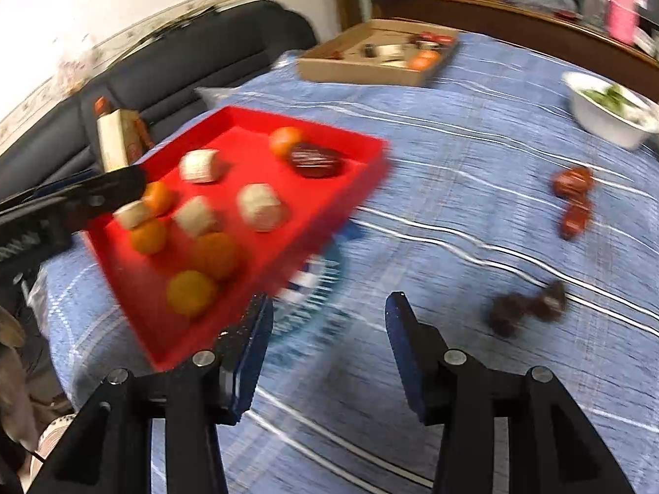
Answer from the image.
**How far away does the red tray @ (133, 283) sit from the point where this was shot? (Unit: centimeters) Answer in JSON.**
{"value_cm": 21.2}

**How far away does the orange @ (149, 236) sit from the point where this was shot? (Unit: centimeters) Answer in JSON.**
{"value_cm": 21.8}

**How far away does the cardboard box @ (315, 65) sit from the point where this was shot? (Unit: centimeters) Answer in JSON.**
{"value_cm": 40.3}

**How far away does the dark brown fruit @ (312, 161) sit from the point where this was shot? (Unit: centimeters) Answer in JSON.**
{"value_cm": 25.5}

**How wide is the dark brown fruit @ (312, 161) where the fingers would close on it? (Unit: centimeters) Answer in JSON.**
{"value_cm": 2.8}

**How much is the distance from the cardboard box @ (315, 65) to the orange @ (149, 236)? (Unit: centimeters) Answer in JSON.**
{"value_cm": 33.0}

